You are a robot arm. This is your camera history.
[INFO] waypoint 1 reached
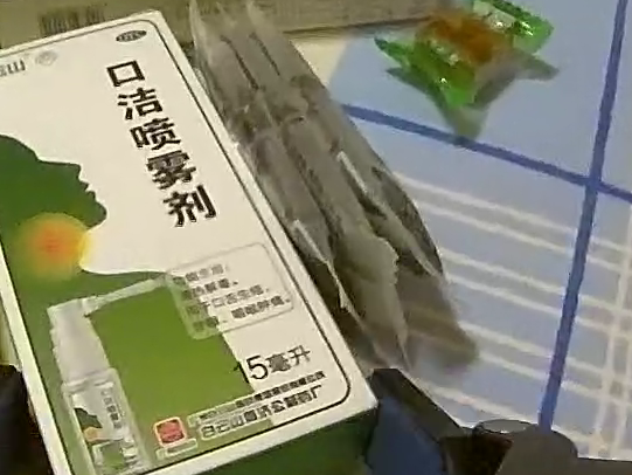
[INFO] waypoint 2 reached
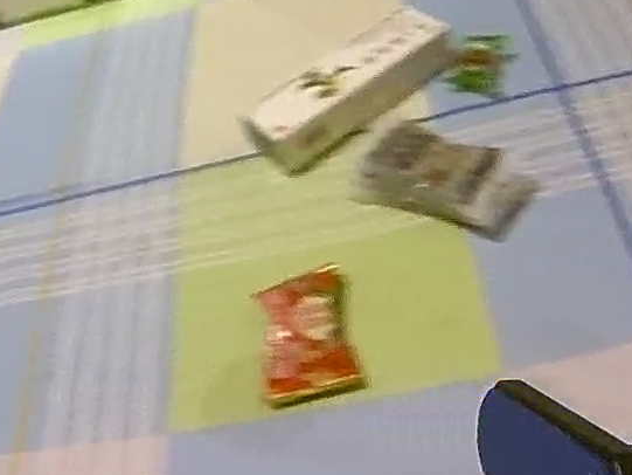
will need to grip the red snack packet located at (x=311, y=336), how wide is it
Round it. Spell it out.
four centimetres
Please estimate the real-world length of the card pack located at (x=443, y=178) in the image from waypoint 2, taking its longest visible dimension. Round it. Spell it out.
nine centimetres
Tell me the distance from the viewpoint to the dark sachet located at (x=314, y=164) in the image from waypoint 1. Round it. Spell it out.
seventeen centimetres
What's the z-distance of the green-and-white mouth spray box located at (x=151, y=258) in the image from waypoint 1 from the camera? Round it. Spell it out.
seventeen centimetres
